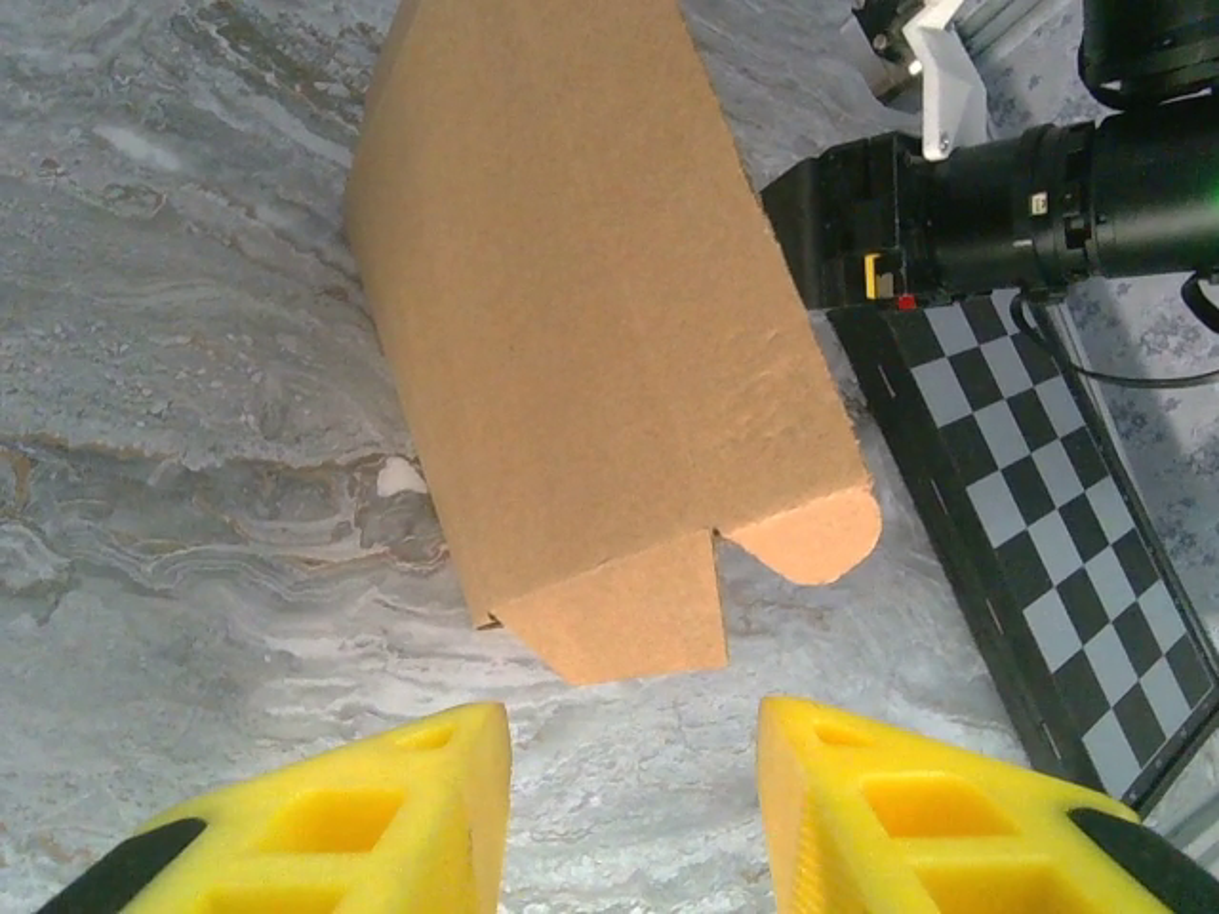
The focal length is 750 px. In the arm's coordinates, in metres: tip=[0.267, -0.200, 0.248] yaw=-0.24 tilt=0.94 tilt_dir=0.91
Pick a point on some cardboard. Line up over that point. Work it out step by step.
Cardboard: at (619, 395)
Going straight down, the gripper lands at: (332, 751)
Offset right in the image ≈ 0.036 m
Offset up in the image ≈ 0.086 m
Image right, in the arm's axes = (cos(yaw), sin(yaw)) = (cos(-0.24), sin(-0.24)) = (0.971, -0.238)
Image up, in the arm's axes = (-sin(yaw), cos(yaw)) = (0.238, 0.971)
Move = offset right * image right + offset up * image up = 0.036 * (0.971, -0.238) + 0.086 * (0.238, 0.971) = (0.055, 0.075) m
New position = tip + move = (0.267, -0.200) + (0.055, 0.075) = (0.322, -0.125) m
Length of the move = sqrt(0.055^2 + 0.075^2) = 0.093 m
Lined up already (within 0.02 m)? 0.093 >= 0.02, so no
